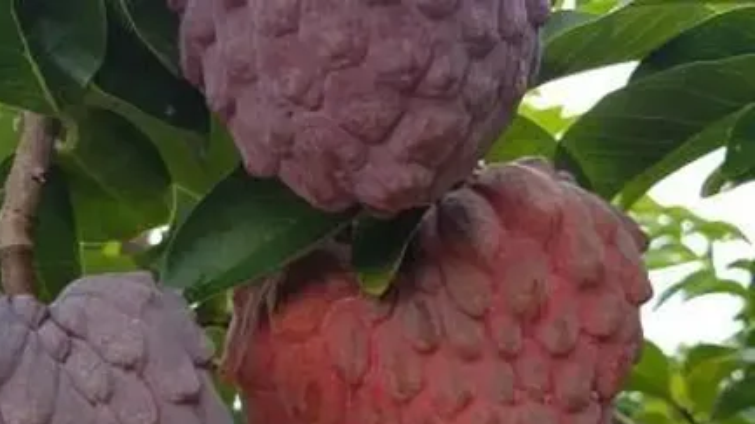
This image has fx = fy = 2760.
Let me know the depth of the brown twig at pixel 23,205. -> about 66.9 centimeters
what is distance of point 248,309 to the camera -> about 70.5 centimeters
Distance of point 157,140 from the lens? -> about 72.2 centimeters
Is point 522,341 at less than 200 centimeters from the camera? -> yes
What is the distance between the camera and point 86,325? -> about 62.9 centimeters
